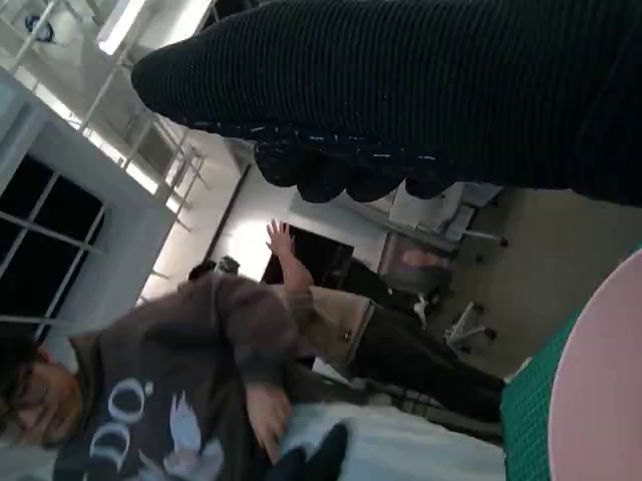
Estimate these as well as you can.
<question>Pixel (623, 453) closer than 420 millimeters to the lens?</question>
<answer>yes</answer>
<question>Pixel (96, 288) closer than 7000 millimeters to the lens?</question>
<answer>yes</answer>
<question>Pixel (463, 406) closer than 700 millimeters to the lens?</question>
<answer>no</answer>
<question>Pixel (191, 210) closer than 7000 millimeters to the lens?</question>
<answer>yes</answer>
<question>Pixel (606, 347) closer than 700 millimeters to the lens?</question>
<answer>yes</answer>
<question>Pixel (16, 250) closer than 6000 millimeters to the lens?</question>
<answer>yes</answer>
